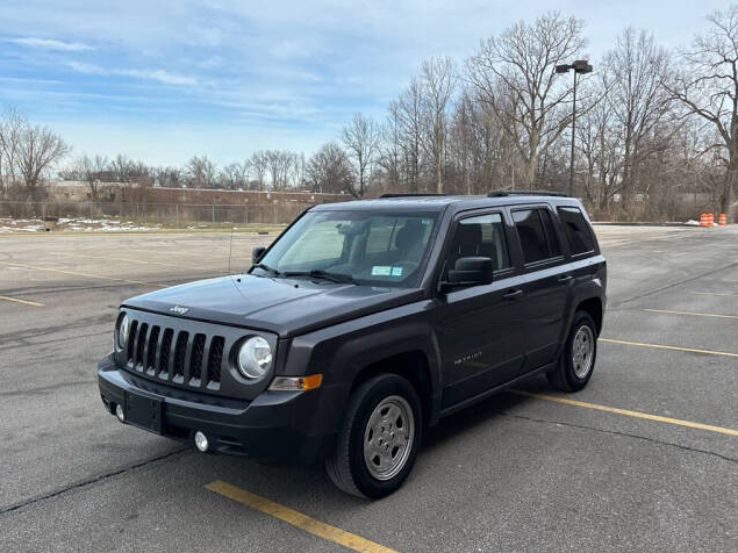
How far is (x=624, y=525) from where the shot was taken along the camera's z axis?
11.7ft

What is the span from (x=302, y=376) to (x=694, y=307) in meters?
10.4

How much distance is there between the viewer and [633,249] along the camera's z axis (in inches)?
1047

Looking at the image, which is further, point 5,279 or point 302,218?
point 5,279

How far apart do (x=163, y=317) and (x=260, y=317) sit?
0.72 meters

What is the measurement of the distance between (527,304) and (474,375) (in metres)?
0.87

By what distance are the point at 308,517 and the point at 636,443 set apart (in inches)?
105

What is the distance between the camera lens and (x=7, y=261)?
1926 cm

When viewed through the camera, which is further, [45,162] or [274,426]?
[45,162]

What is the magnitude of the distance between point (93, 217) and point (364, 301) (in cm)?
5456

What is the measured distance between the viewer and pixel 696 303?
12.2 meters

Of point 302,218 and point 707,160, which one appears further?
point 707,160

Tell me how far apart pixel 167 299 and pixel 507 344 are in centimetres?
254

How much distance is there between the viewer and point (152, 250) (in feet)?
81.0

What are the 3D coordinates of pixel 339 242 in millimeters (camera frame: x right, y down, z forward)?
(-221, -257, 4836)

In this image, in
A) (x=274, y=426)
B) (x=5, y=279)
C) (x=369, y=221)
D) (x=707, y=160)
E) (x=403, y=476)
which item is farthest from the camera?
(x=707, y=160)

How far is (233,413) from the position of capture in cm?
332

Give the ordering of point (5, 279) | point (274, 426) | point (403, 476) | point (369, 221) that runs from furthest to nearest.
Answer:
1. point (5, 279)
2. point (369, 221)
3. point (403, 476)
4. point (274, 426)

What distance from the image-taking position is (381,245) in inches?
181

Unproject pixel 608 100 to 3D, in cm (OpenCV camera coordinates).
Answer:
(2388, -1755, 6501)

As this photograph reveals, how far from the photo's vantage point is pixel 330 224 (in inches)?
199

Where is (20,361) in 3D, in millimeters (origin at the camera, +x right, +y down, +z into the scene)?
(-3991, 979, 7194)

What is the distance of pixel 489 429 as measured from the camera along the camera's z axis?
16.8ft
